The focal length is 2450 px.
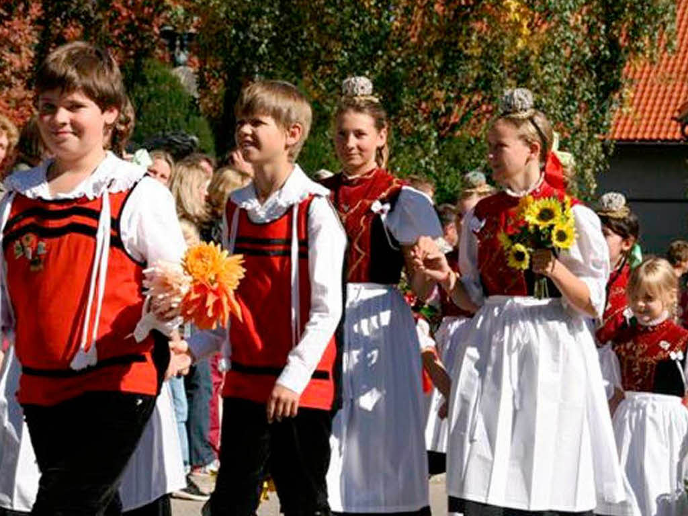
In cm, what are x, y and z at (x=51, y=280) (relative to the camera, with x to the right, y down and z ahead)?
(-92, 7, 775)

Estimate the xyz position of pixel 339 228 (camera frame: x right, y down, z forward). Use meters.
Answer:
(-0.02, -0.11, 9.05)

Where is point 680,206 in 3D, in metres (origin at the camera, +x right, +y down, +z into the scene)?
(9.21, -1.41, 67.12)

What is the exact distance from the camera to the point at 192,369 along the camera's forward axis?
49.0ft

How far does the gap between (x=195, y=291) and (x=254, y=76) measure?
813 inches

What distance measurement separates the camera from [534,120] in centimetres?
1087

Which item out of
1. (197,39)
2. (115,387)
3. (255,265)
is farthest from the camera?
(197,39)

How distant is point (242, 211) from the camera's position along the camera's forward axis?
926 centimetres

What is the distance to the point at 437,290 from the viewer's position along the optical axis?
15.9 metres

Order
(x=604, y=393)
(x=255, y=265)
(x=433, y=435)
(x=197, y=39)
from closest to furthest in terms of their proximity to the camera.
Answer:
(x=255, y=265) < (x=604, y=393) < (x=433, y=435) < (x=197, y=39)

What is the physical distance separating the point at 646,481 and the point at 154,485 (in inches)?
177

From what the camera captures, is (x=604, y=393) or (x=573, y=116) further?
(x=573, y=116)

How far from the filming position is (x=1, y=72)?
30484 millimetres

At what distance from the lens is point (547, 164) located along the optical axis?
1104 cm

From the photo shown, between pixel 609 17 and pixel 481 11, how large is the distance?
4439 millimetres

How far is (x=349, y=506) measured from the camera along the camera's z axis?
10.6 metres

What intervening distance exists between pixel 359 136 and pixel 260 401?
231cm

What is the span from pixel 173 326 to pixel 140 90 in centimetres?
2006

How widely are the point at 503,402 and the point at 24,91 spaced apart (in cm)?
2300

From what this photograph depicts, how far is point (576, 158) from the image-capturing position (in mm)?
32542

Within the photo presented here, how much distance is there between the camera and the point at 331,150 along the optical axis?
26.2 metres

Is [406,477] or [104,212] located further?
[406,477]

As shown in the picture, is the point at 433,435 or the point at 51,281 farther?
the point at 433,435
